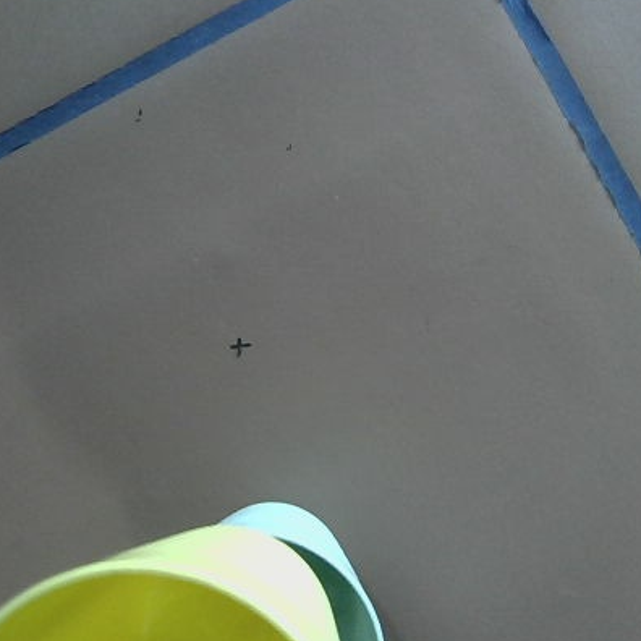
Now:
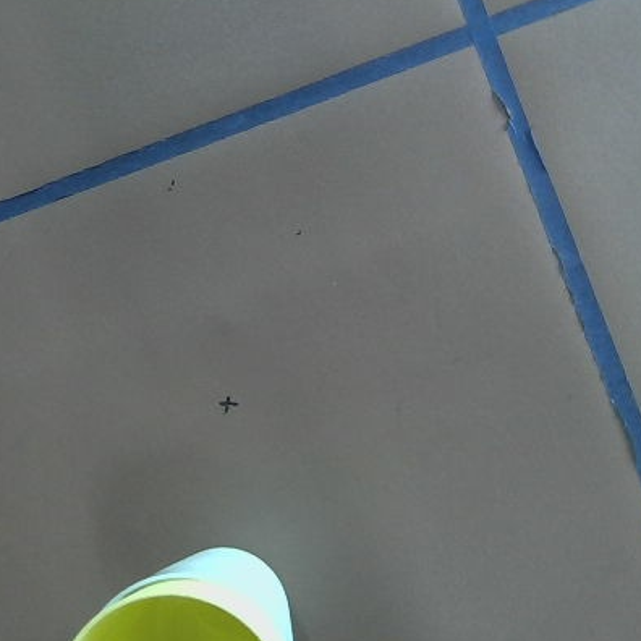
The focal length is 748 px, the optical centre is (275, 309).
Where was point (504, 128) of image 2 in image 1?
[497, 0]
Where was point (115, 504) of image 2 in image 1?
[132, 476]
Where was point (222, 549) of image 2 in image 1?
[258, 505]
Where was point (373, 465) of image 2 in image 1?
[409, 388]
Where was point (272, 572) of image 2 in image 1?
[318, 520]
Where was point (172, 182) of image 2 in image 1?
[140, 111]
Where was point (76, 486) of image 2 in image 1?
[86, 463]
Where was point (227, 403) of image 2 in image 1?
[239, 346]
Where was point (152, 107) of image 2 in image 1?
[105, 32]
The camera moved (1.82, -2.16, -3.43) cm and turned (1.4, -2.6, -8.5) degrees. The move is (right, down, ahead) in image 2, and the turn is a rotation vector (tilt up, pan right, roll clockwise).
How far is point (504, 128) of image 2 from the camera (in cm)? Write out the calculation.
In image 1: (497, 0)
Lens distortion: small
Corrected for the turn = (497, 0) rotated by (-1.4, 2.6, 8.5) degrees = (575, 55)
Disparity in y = 55 - 128 = -73 px
Pixels from centre = 55 - 309 = -254 px
Depth = (focal length * move down - pixels from centre * move ahead) / disparity = (748 * (-2.16) - (-254) * (-3.43)) / (-73) = (-1615.68 - 871.22) / (-73) = -2486.9 / (-73) = 34.1 cm
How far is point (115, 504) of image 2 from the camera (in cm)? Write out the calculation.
In image 1: (132, 476)
Lens distortion: small
Corrected for the turn = (132, 476) rotated by (-1.4, 2.6, 8.5) degrees = (142, 473)
Disparity in y = 473 - 504 = -31 px
Pixels from centre = 473 - 309 = 164 px
Depth = (focal length * move down - pixels from centre * move ahead) / disparity = (748 * (-2.16) - 164 * (-3.43)) / (-31) = (-1615.68 - (-562.52)) / (-31) = -1053.16 / (-31) = 34.0 cm
